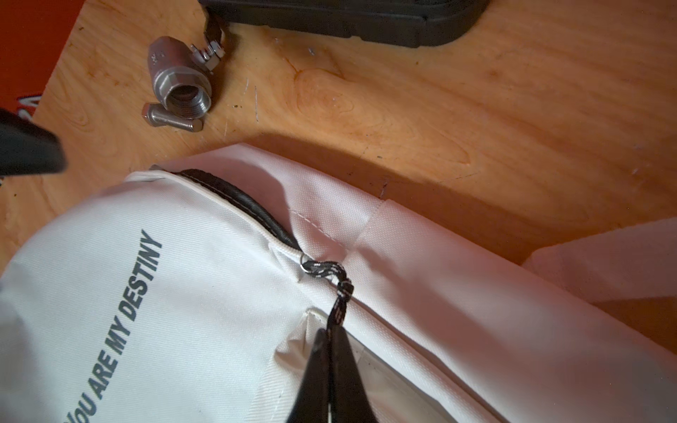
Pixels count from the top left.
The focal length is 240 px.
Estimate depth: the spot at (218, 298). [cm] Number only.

15.6

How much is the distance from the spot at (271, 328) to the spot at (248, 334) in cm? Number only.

1.6

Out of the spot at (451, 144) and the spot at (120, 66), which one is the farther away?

spot at (120, 66)

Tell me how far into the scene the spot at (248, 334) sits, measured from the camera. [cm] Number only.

14.8

